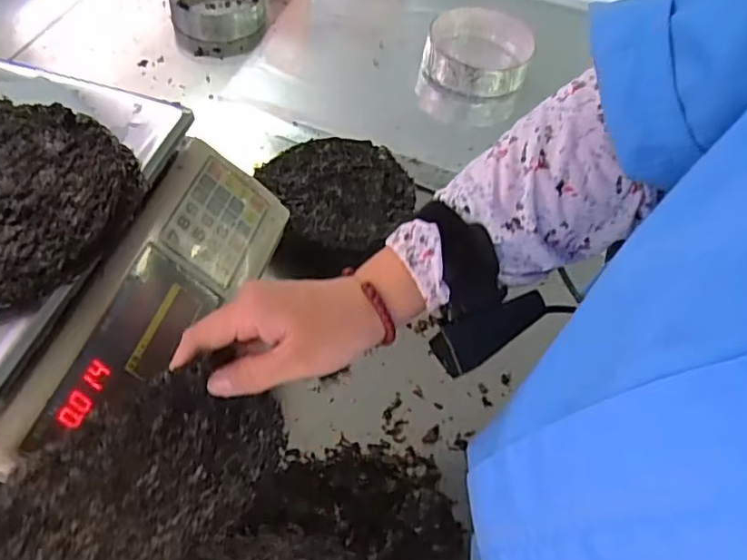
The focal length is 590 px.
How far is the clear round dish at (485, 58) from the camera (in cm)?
104.2
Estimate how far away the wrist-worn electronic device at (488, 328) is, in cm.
36.9
